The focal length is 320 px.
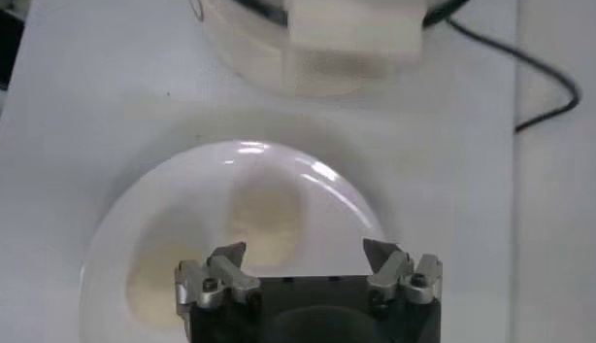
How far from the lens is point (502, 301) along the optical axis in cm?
37.1

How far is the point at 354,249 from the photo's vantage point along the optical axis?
0.347 m

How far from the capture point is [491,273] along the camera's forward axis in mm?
376

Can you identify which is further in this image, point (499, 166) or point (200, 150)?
point (499, 166)

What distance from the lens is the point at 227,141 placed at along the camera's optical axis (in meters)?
0.361

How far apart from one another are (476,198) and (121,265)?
40.3cm

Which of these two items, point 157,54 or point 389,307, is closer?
point 389,307

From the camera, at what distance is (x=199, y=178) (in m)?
0.331

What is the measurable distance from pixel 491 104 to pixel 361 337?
403 millimetres

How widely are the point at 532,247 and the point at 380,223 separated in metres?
0.196

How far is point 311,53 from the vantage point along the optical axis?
0.631 ft

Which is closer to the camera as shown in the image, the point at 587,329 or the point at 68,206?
the point at 68,206

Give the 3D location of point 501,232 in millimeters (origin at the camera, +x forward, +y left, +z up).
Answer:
(386, -249, -75)

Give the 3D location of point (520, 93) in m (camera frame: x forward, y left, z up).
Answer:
(0.422, -0.295, 0.103)

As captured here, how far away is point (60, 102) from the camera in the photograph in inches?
13.53

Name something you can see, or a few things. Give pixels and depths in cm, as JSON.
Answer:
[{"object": "pale bun", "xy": [266, 214], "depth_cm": 34.4}, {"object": "plate", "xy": [129, 238], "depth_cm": 31.2}]

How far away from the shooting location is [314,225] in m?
0.348

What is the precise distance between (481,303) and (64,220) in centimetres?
47.0
